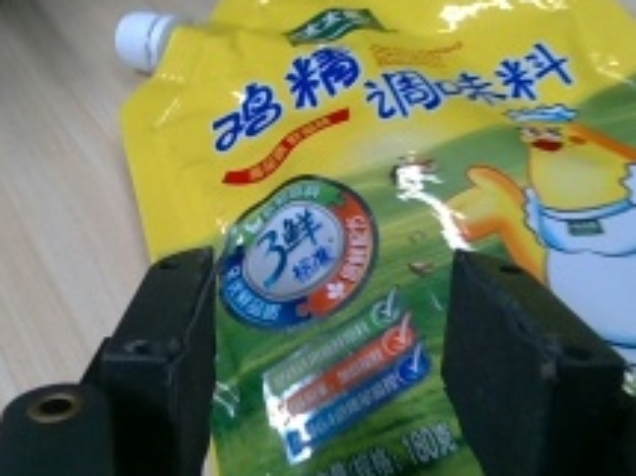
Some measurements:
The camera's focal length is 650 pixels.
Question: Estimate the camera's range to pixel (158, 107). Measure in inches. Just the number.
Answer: 7.9

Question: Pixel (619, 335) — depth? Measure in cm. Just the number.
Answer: 13.4

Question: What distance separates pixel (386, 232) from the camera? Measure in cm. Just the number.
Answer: 15.3

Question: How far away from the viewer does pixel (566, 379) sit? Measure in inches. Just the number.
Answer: 2.8

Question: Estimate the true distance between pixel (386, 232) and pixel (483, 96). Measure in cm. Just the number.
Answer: 5.3

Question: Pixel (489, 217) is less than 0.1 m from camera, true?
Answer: no

